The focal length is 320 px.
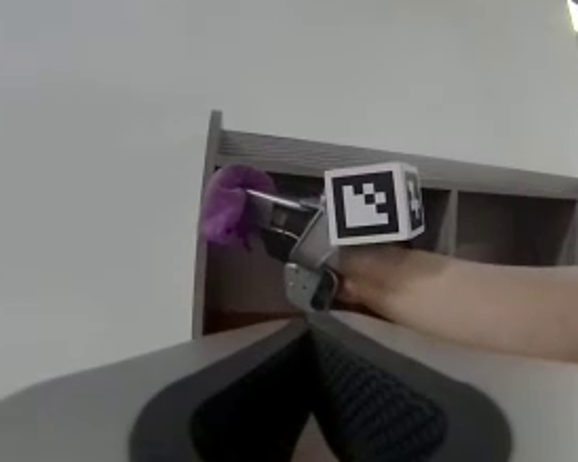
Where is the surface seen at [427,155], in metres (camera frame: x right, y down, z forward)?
(0.255, -0.133, 0.543)

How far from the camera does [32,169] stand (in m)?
0.395

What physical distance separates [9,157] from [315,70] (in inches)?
20.10

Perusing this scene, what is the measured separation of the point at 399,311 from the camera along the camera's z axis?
0.287 metres

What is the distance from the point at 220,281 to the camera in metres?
0.477

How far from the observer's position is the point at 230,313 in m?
0.481

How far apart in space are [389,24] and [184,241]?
530mm

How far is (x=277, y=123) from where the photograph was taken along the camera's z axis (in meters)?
0.472

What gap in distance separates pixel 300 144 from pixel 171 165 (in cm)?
19.8

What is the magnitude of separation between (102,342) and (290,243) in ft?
1.168

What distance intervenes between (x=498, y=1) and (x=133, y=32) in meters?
0.824

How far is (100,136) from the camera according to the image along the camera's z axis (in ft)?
1.354

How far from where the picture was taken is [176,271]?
0.461 meters

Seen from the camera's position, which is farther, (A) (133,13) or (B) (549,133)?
(B) (549,133)

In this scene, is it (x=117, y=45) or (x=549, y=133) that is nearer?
(x=117, y=45)

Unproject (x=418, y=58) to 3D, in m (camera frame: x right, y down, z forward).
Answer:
(0.252, -0.322, 0.520)

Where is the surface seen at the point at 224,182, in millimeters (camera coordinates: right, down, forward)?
(-67, -49, 321)

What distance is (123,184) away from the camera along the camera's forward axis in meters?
0.430

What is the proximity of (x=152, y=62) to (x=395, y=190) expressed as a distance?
1.334 feet

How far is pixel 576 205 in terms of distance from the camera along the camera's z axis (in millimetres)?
463

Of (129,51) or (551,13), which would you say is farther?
(551,13)
